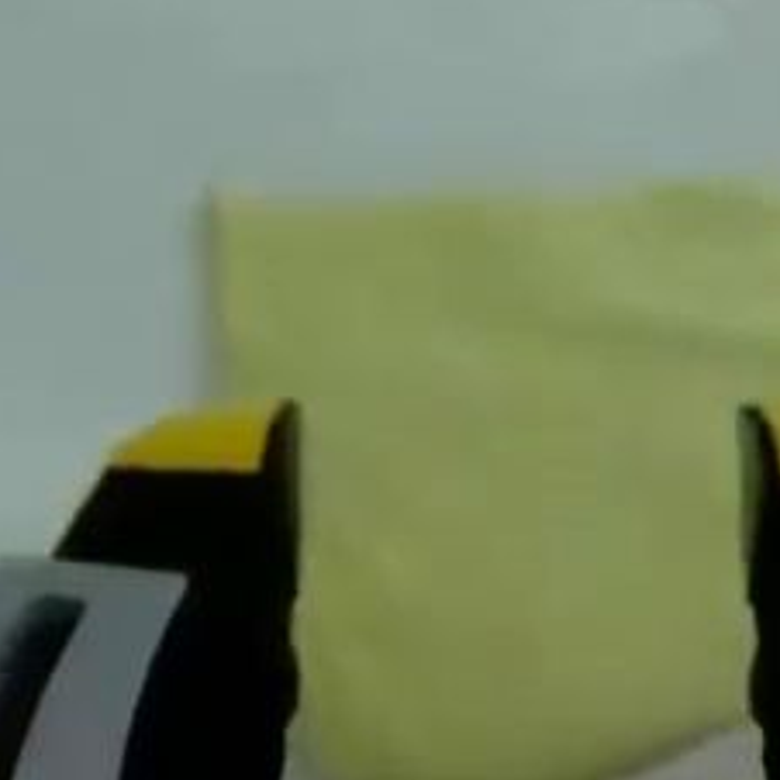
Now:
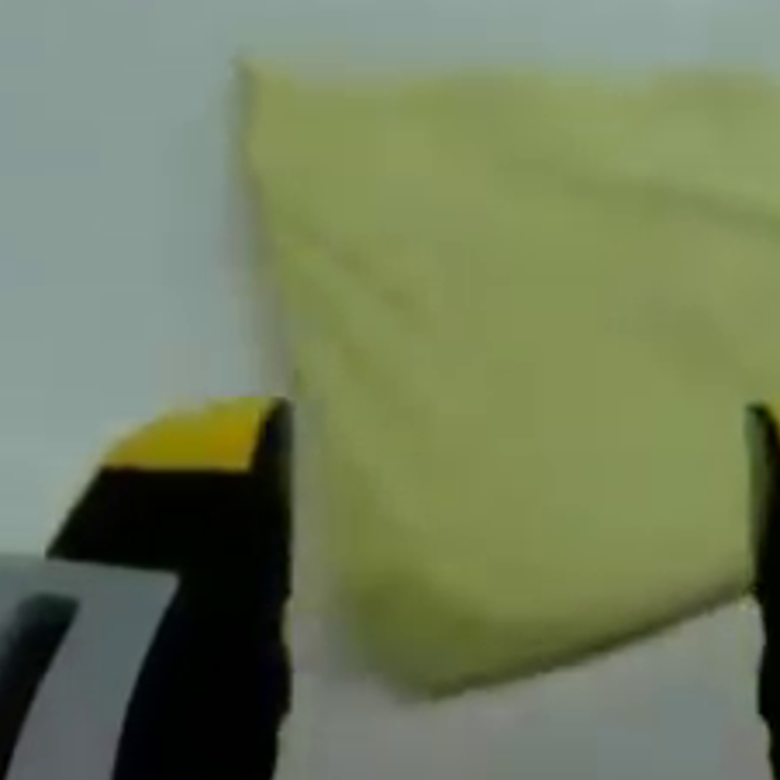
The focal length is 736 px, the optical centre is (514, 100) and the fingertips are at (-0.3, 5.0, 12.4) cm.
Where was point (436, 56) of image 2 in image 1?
[403, 179]
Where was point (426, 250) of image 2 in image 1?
[396, 401]
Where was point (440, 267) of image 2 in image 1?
[409, 421]
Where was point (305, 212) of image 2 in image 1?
[273, 364]
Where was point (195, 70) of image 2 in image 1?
[160, 184]
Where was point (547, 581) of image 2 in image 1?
[530, 729]
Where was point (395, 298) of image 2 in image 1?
[364, 456]
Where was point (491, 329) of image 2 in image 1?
[462, 486]
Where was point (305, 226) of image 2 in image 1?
[273, 379]
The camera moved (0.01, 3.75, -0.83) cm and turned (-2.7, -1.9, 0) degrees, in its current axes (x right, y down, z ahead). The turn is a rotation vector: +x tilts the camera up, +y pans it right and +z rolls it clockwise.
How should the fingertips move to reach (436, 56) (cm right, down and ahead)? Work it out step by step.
In image 1: (403, 179)
Lens distortion: small
Without the rotation = (403, 179) rotated by (2.7, 1.9, 0) degrees = (428, 144)
Disparity in y = 144 - 56 = 88 px
Pixels from centre = 144 - 100 = 44 px
Depth = (focal length · move down - pixels from centre · move ahead) / disparity = (736 · 3.75 - 44 · (-0.83)) / 88 = (2760 - (-36.52)) / 88 = 2796.52 / 88 = 31.8 cm
Right of the camera = (x - centre x) · depth / focal length = (436 - 514) · 31.8 / 736 = -3.4 cm
Down from the camera = (y - centre y) · depth / focal length = (56 - 100) · 31.8 / 736 = -1.9 cm
From the fingertips = (right, down, depth) - fingertips = (-3.4, -1.9, 31.8) - (-0.3, 5.0, 12.4) = (-3.1, -6.9, 19.4) cm
Between the fingers? no
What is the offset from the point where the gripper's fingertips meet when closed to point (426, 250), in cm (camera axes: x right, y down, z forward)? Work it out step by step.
In image 1: (396, 401)
Lens distortion: too large to triangulate
Depth by eye ≈ 22.0 cm
Right of the camera = (x - centre x) · depth / focal length = (426 - 514) · 22.0 / 736 = -2.6 cm
Down from the camera = (y - centre y) · depth / focal length = (250 - 100) · 22.0 / 736 = 4.5 cm
From the fingertips = (right, down, depth) - fingertips = (-2.6, 4.5, 22.0) - (-0.3, 5.0, 12.4) = (-2.3, -0.5, 9.6) cm
Between the fingers? no
